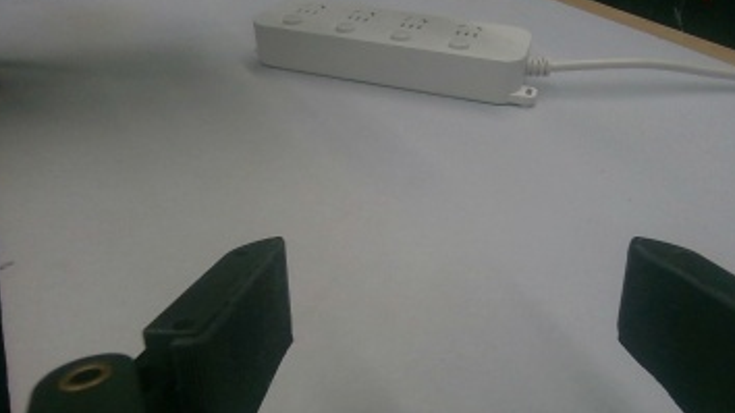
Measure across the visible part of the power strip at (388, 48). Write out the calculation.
Real size ≈ 19.3 cm
Edge pixels: (255, 30), (526, 68)
Apparent size = √((526 - 255)² + (68 - 30)²) = 274 px
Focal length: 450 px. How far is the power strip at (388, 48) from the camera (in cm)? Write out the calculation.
Depth = focal length × real size / apparent size = 450 × 19.3 / 274 = 31.7 cm
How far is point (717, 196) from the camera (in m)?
0.240
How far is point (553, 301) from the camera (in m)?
0.185
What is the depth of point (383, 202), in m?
0.228
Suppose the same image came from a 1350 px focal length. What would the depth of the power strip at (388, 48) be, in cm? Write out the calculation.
Depth = focal length × real size / apparent size = 1350 × 19.3 / 274 = 95.1 cm
